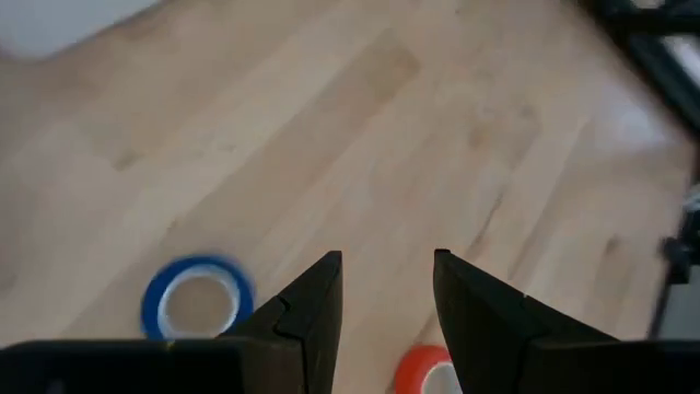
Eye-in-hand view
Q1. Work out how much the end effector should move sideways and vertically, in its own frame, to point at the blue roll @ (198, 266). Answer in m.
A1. The alignment correction needed for the blue roll @ (198, 266) in the end effector's frame is 0.100 m to the left and 0.051 m down.

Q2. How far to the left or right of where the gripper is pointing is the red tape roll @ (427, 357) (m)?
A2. Just about 0.043 m to the right.

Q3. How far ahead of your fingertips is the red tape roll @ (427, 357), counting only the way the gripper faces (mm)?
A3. The red tape roll @ (427, 357) is 103 mm ahead.

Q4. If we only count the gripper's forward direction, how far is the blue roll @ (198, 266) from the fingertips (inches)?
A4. Approximately 3.3 in.

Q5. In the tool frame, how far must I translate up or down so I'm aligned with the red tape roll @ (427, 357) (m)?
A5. In the end effector's frame, the vertical correction needed to align with the red tape roll @ (427, 357) is 0.136 m down.

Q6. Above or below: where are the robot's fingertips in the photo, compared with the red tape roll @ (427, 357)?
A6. In the photo, the robot's fingertips are above the red tape roll @ (427, 357).

